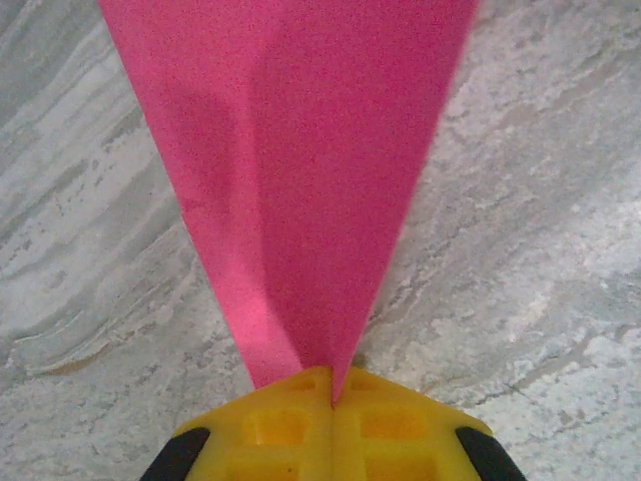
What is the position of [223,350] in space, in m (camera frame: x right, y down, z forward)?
(-0.025, 0.027, 0.098)

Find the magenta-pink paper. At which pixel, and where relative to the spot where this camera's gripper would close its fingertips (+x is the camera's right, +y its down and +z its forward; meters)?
[301,180], offset (-0.007, -0.048, -0.005)

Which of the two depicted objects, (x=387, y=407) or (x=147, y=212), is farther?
(x=147, y=212)

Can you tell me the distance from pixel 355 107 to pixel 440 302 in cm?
4.6

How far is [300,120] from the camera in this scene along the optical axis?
86 mm

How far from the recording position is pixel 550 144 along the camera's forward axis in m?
0.080

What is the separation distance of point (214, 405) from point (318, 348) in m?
0.033

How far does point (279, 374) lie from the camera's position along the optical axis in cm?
9.5

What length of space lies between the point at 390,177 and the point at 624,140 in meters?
0.047

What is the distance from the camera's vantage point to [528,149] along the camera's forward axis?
81 mm

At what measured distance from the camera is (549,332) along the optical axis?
0.085 meters

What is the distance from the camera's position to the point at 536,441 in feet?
0.290

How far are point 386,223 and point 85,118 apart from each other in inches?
3.04

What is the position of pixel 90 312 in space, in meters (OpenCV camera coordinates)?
(-0.062, 0.019, 0.103)

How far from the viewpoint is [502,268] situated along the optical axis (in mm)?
85

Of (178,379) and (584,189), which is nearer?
(584,189)

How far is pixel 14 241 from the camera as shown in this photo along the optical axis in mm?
103
